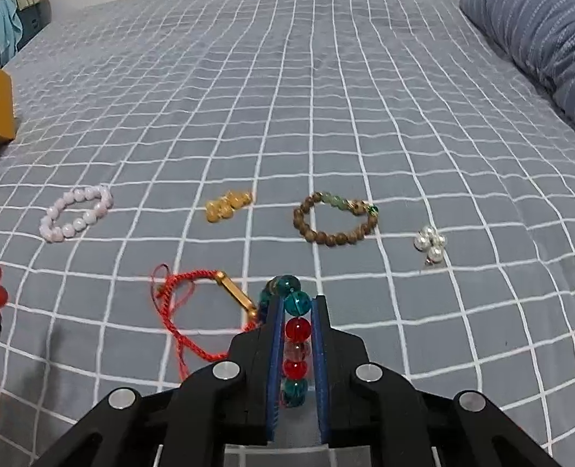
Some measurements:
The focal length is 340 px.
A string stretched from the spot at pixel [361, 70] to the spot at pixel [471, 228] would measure 359 mm.
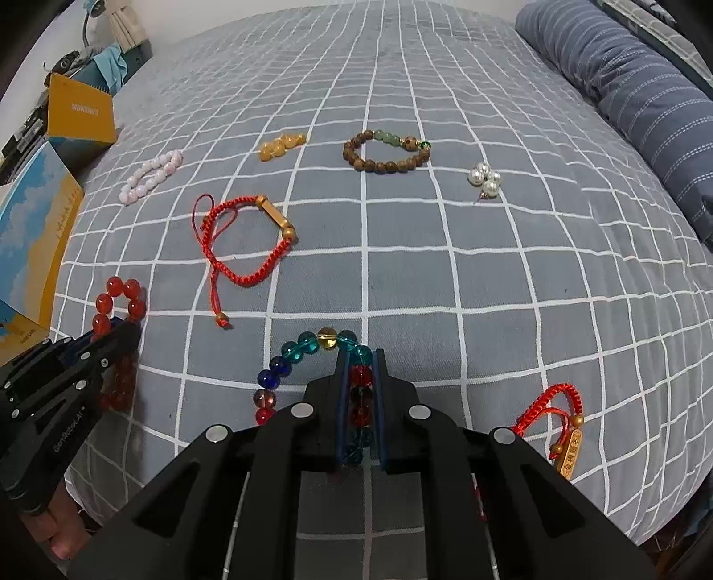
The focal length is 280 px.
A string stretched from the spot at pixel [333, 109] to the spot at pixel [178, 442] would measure 300 mm.
